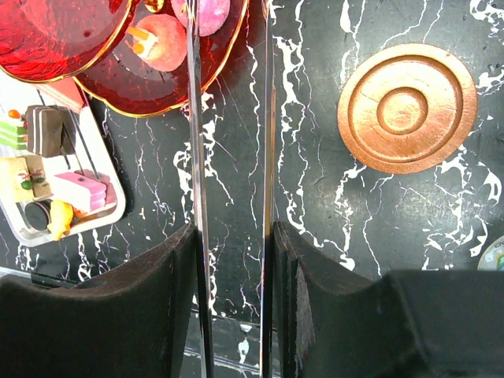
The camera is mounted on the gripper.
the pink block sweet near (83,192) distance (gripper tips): 33 centimeters
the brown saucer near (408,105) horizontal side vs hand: Right
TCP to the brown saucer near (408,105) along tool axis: 14 centimeters
